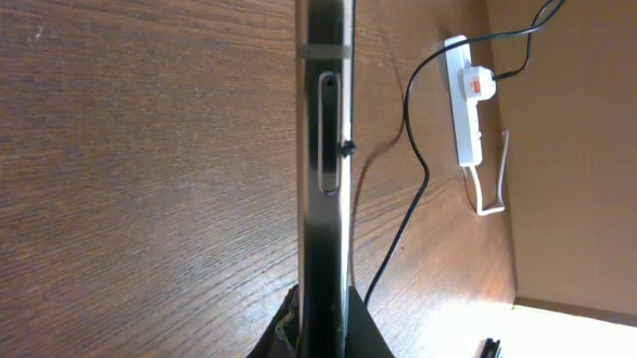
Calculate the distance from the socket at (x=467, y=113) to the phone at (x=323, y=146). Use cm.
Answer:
Around 54.3 centimetres.
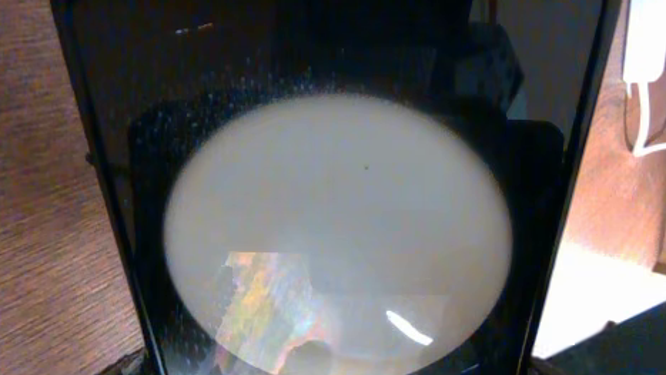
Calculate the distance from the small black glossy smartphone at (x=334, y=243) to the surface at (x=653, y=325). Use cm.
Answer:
Around 8.3 centimetres.
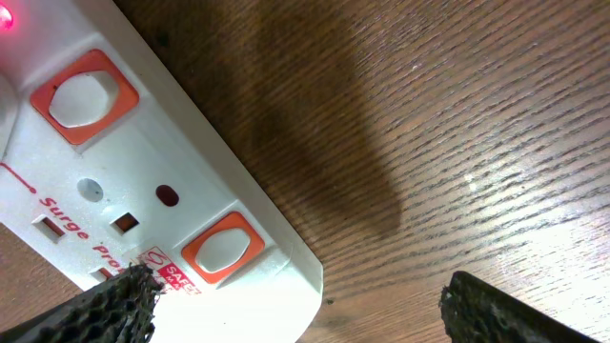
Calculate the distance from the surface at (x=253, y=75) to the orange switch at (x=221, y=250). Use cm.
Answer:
Around 5.3 centimetres.
